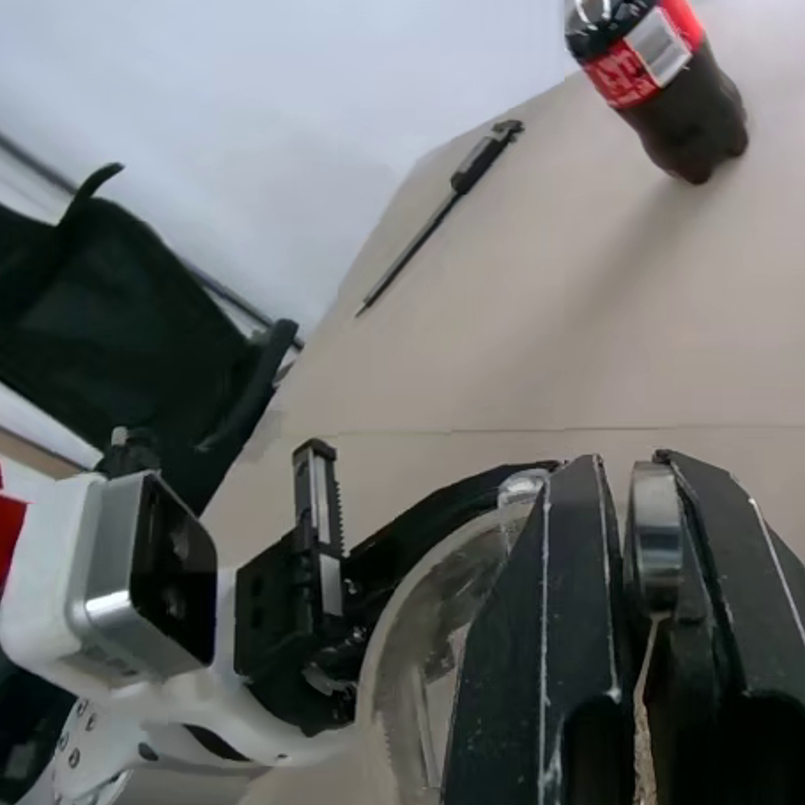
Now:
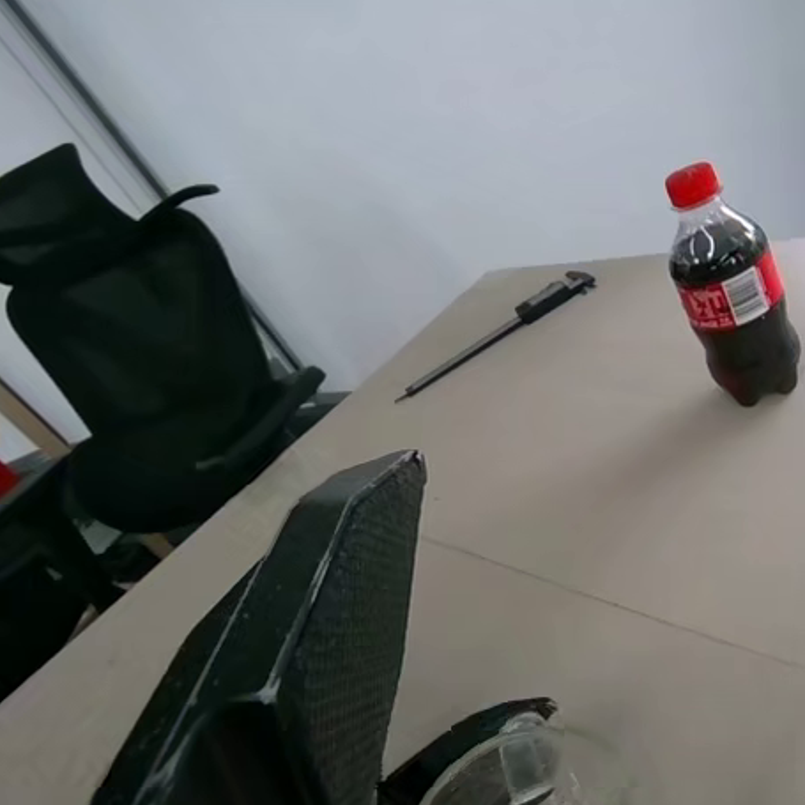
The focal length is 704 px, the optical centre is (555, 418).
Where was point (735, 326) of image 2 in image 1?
[657, 89]
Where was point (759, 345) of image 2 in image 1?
[692, 105]
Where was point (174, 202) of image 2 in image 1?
[86, 194]
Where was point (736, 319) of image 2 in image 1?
[657, 79]
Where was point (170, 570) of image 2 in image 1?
hidden
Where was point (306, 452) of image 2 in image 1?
[287, 396]
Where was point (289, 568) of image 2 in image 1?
on the gripper
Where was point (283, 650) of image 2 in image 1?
on the gripper
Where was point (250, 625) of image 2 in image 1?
on the gripper
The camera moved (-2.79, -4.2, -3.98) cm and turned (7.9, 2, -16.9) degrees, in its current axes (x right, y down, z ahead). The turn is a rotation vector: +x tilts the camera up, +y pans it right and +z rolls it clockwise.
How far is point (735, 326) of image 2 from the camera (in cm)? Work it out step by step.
Same point in image 1: (657, 89)
Lens distortion: small
Without the rotation = (657, 89) rotated by (-7.9, -2, 16.9) degrees = (700, 238)
Parallax in y = 238 - 326 = -88 px
Pixels from centre = 238 - 418 = -180 px
Depth = (focal length * move down - pixels from centre * move ahead) / parallax = (704 * (-4.2) - (-180) * (-3.98)) / (-88) = (-2956.8 - 716.4) / (-88) = -3673.2 / (-88) = 41.7 cm
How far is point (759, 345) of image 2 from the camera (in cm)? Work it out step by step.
Same point in image 1: (692, 105)
Lens distortion: small
Without the rotation = (692, 105) rotated by (-7.9, -2, 16.9) degrees = (728, 262)
Parallax in y = 262 - 345 = -83 px
Pixels from centre = 262 - 418 = -156 px
Depth = (focal length * move down - pixels from centre * move ahead) / parallax = (704 * (-4.2) - (-156) * (-3.98)) / (-83) = (-2956.8 - 620.88) / (-83) = -3577.68 / (-83) = 43.1 cm
